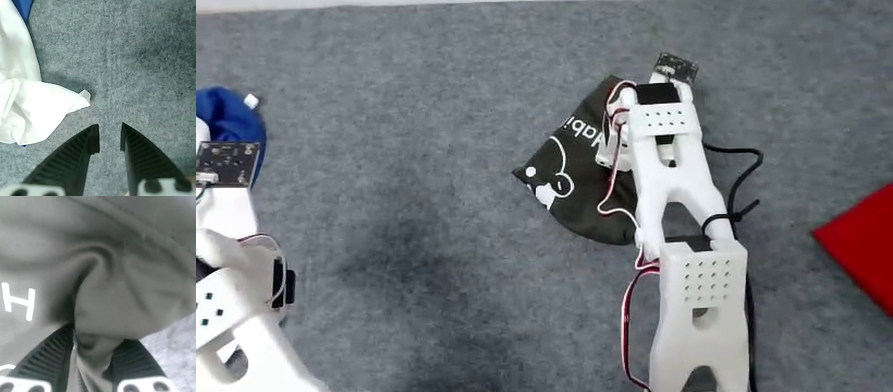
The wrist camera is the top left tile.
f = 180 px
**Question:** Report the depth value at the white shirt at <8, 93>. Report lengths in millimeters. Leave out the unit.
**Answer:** 195

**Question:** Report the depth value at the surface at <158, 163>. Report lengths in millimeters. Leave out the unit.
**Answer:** 91

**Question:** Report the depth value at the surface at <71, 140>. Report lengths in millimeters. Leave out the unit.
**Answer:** 114

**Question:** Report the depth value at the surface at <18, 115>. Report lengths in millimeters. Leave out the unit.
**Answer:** 221

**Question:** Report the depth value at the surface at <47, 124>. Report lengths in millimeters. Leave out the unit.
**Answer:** 231

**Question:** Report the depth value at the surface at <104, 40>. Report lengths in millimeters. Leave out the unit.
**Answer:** 214

